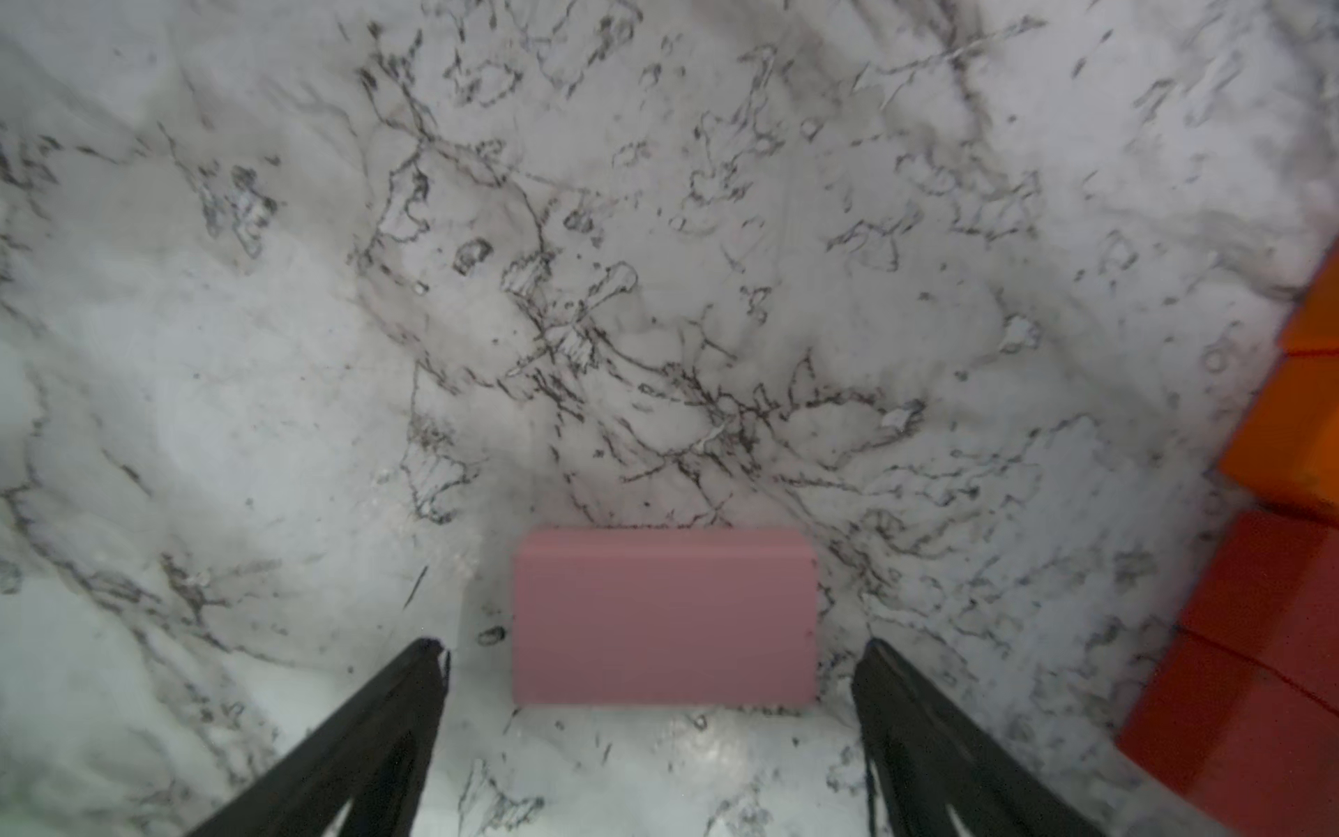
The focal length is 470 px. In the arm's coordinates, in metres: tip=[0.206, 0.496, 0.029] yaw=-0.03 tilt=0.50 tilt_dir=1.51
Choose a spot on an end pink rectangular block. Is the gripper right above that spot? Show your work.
End pink rectangular block: at (653, 614)
Spot straight below the gripper: (657, 675)
Gap right in the image: about -0.001 m
Gap up in the image: about 0.013 m
Image right, in the arm's axes = (cos(yaw), sin(yaw)) = (cos(-0.03), sin(-0.03)) = (1.000, -0.030)
Image up, in the arm's axes = (-sin(yaw), cos(yaw)) = (0.030, 1.000)
Move = gap right * image right + gap up * image up = -0.001 * (1.000, -0.030) + 0.013 * (0.030, 1.000) = (-0.001, 0.013) m
Goal = tip + move = (0.206, 0.496) + (-0.001, 0.013) = (0.205, 0.509) m
Length of the move = sqrt((-0.001)^2 + 0.013^2) = 0.013 m
Lined up (within 0.02 m)? 0.013 < 0.02, so yes
